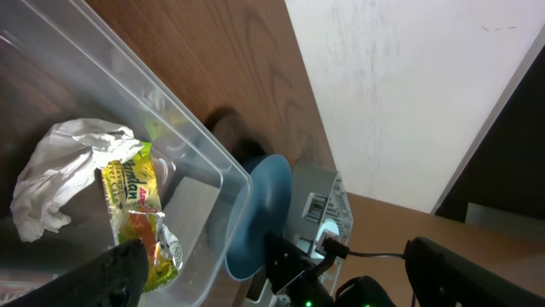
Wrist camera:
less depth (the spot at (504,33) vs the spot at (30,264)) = spot at (30,264)
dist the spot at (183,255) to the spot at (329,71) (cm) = 45.5
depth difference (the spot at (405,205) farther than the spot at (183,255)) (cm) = 84.9
